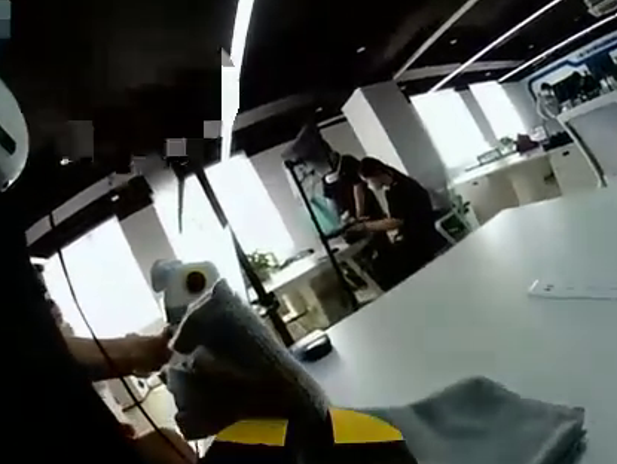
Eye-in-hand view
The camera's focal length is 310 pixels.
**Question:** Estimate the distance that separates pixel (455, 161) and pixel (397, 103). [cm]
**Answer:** About 138.0 cm.

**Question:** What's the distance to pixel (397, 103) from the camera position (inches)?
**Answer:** Somewhere near 168.6 in.

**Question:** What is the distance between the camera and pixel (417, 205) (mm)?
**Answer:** About 2270 mm.

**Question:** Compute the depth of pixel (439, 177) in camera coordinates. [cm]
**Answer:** It's roughly 418.0 cm from the lens.

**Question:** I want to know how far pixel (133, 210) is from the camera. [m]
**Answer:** Somewhere near 4.145 m.

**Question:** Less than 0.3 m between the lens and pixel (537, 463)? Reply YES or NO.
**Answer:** YES

